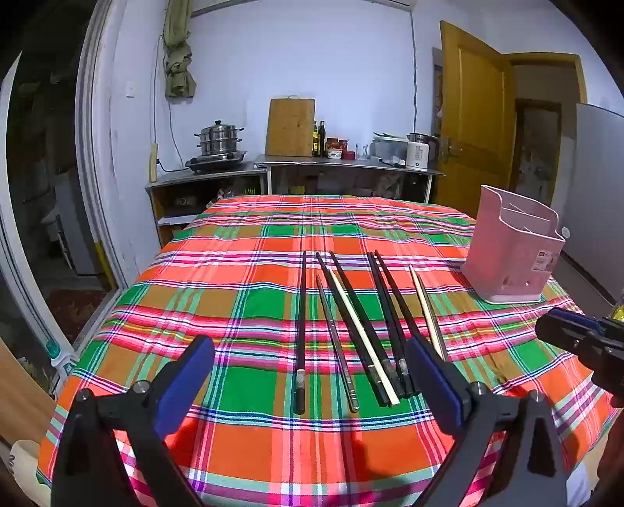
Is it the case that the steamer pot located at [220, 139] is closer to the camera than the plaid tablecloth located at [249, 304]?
no

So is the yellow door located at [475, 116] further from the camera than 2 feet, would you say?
yes

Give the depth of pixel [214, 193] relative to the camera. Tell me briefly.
I'd estimate 4.4 feet.

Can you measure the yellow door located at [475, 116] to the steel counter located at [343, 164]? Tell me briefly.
The distance is about 3.7 feet.

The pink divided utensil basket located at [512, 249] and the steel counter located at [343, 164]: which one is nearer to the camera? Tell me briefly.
The pink divided utensil basket is nearer the lens.

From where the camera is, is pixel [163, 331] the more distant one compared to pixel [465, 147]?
no

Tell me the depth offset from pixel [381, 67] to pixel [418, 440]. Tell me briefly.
Approximately -3.7 feet.

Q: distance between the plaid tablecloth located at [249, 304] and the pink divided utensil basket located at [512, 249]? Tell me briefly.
Best guess: 1.1 feet.

